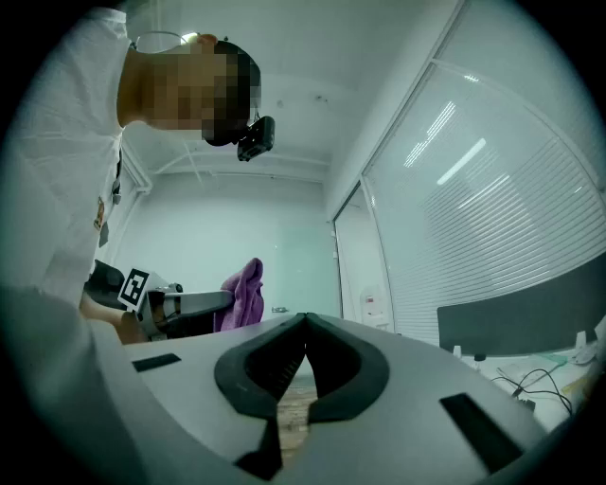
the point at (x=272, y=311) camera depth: 63.6 inches
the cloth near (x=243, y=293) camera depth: 7.0 inches
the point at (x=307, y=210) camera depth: 89.3 inches
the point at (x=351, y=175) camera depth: 62.1 inches
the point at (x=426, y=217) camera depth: 27.1 inches
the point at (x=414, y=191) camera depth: 30.7 inches
